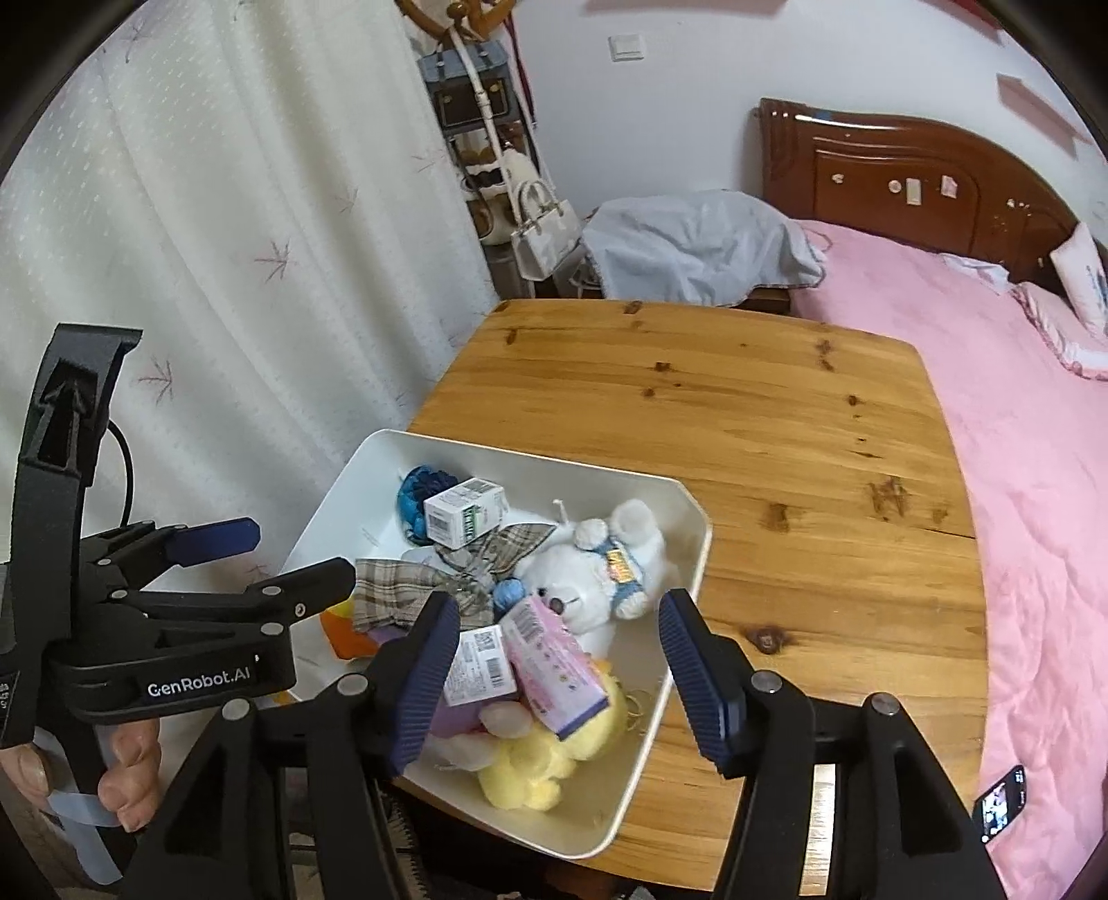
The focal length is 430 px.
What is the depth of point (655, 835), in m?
0.206
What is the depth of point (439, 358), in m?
0.662
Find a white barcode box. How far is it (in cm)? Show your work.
Pixel: (467, 511)
Edge pixels: (426, 532), (505, 494)
Span in pixels = sqrt((505 - 426)^2 + (532 - 494)^2) = 88 px
Real span: about 7.1 cm
Distance = focal length * real span / span in pixels = 430 * 7.1 / 88 = 34.7 cm
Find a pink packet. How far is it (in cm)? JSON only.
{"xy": [555, 673], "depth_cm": 22.2}
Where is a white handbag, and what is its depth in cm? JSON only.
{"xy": [548, 232], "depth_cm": 82.8}
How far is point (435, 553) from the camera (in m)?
0.333
